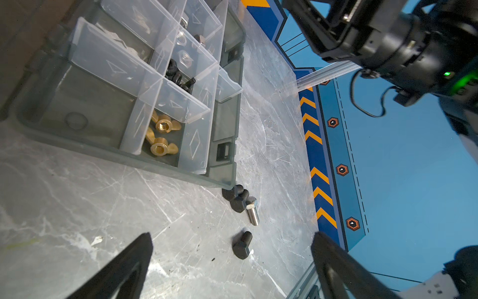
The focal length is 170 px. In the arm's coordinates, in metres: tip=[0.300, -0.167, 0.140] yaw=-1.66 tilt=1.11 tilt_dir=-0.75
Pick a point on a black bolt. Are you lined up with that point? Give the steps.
Black bolt: at (241, 246)
Spot straight below the gripper: (133, 227)
Error right in the image ≈ 0.161 m
Error up in the image ≈ -0.039 m
Image right, in the arm's axes = (cos(yaw), sin(yaw)) = (cos(-1.66), sin(-1.66)) = (-0.089, -0.996)
Image up, in the arm's axes = (-sin(yaw), cos(yaw)) = (0.996, -0.089)
Move = error right × image right + error up × image up = 0.161 × (-0.089, -0.996) + (-0.039) × (0.996, -0.089) = (-0.053, -0.157) m
Goal = tip + move = (0.300, -0.167) + (-0.053, -0.157) = (0.247, -0.324) m
Length of the move = √((-0.053)² + (-0.157)²) = 0.166 m
Lined up (within 0.02 m)? 0.166 ≥ 0.02, so no
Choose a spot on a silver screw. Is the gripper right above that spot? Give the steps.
Silver screw: at (251, 209)
Spot straight below the gripper: (133, 227)
Error right in the image ≈ 0.197 m
Error up in the image ≈ 0.013 m
Image right, in the arm's axes = (cos(yaw), sin(yaw)) = (cos(-1.66), sin(-1.66)) = (-0.089, -0.996)
Image up, in the arm's axes = (-sin(yaw), cos(yaw)) = (0.996, -0.089)
Move = error right × image right + error up × image up = 0.197 × (-0.089, -0.996) + 0.013 × (0.996, -0.089) = (-0.005, -0.197) m
Goal = tip + move = (0.300, -0.167) + (-0.005, -0.197) = (0.295, -0.364) m
Length of the move = √((-0.005)² + (-0.197)²) = 0.197 m
Lined up (within 0.02 m)? 0.197 ≥ 0.02, so no
